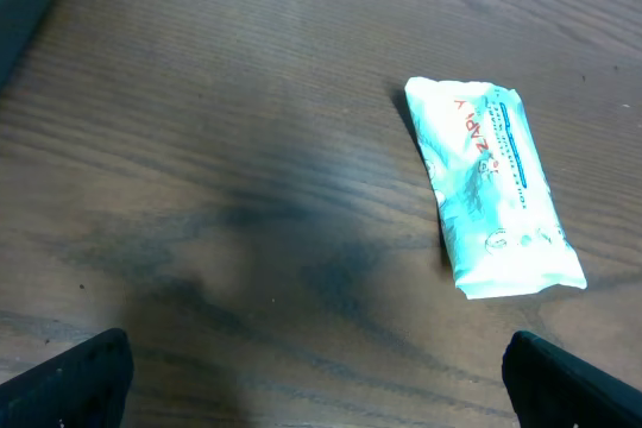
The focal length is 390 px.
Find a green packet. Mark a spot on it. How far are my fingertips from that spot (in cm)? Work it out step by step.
Where the fingertips would meet: pixel (310, 351), depth: about 9.5 cm
Green packet: pixel (511, 255), depth: about 18.1 cm
Forward = object depth - fingertip depth = 18.1 - 9.5 = 8.6 cm
Right of the fingertips: about 9.4 cm
Down from the fingertips: about -1.5 cm
Straight-line distance = sqrt(forward^2 + right^2 + down^2) = sqrt(8.6^2 + 9.4^2 + (-1.5)^2) = 12.8 cm
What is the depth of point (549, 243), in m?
0.19
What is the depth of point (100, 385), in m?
0.08
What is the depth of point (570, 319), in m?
0.21
